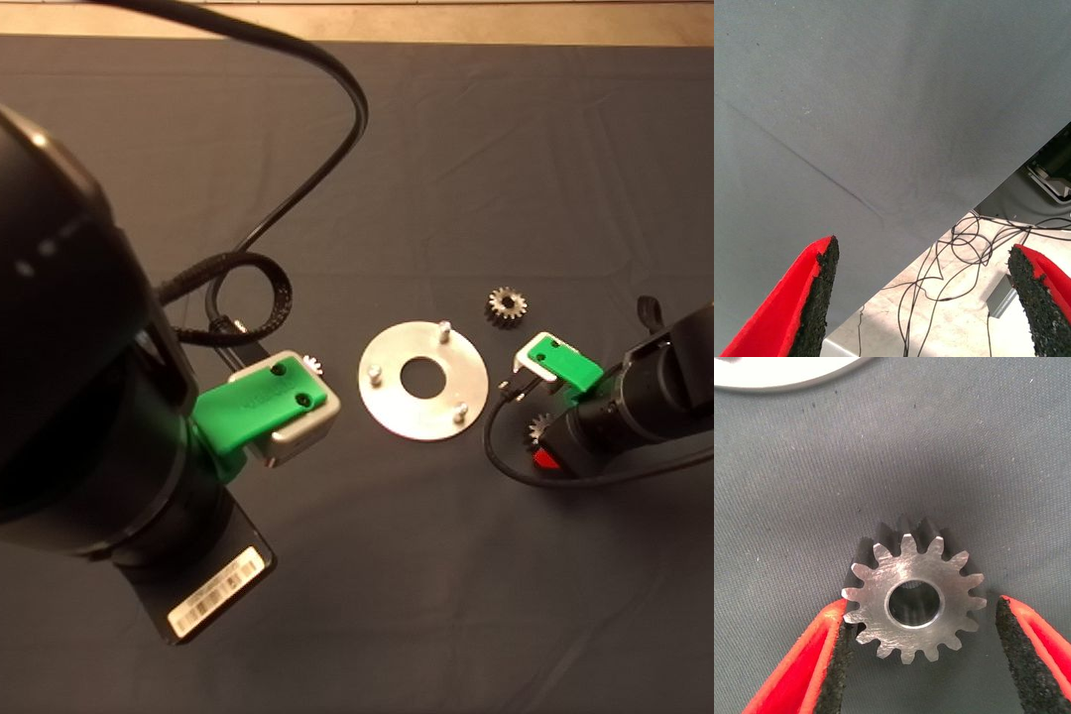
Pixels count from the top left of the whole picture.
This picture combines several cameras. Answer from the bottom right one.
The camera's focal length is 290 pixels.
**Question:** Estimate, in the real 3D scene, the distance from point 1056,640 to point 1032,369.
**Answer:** ~0.081m

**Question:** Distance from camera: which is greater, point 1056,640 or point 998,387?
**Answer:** point 998,387

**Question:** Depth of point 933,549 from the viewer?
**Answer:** ~0.074m

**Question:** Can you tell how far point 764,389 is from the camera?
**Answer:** ~0.085m

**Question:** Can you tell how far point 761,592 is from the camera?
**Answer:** ~0.106m

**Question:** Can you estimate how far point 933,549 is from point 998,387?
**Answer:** ~0.057m

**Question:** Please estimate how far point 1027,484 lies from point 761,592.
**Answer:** ~0.103m

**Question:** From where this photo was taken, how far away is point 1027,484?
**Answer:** ~0.099m

